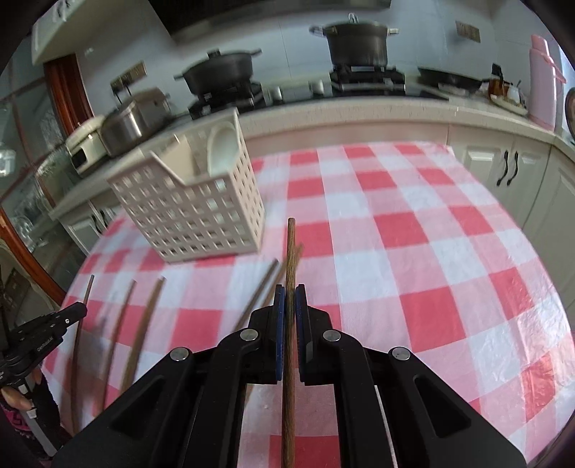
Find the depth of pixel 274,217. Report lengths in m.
It's about 0.301 m away.
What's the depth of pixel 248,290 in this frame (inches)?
Around 8.7 in.
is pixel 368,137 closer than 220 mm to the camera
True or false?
false
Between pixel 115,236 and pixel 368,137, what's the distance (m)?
Roughly 0.596 m in a straight line.
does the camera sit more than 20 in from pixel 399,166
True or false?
false
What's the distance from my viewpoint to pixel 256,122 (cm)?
Approximately 40.2 cm.
